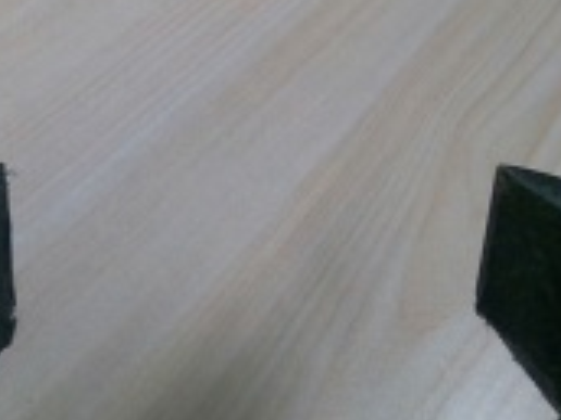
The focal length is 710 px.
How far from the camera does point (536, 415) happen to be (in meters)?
0.15

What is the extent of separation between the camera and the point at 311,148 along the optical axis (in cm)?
17.3

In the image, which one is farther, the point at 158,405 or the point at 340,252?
the point at 340,252

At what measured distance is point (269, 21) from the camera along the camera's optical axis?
0.19 m

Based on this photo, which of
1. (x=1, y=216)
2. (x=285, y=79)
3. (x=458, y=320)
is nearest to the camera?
(x=1, y=216)

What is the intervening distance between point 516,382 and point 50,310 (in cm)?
9.7

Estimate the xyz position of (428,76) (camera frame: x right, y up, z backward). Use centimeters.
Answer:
(3.9, 3.6, -19.5)

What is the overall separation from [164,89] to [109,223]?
0.04 m

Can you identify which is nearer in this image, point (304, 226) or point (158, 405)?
point (158, 405)

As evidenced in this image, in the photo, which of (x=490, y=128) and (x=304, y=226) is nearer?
(x=304, y=226)

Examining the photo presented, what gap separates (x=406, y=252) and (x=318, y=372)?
0.121ft

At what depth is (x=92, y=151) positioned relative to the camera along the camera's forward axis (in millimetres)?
155

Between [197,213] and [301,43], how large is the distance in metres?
0.06

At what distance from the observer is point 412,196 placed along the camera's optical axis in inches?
6.83

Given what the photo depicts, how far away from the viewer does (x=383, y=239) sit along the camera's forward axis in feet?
0.54

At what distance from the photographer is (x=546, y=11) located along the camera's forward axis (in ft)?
0.73

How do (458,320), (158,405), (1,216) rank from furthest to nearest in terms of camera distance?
(458,320), (158,405), (1,216)

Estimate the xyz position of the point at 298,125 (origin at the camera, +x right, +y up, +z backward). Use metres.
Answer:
(0.004, 0.021, -0.175)

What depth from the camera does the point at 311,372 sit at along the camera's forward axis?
145 mm

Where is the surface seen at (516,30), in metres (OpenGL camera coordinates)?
(0.068, 0.053, -0.215)

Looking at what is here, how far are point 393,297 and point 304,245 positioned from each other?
22 mm

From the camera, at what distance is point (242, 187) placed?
162 mm

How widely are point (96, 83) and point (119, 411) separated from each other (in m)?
0.08
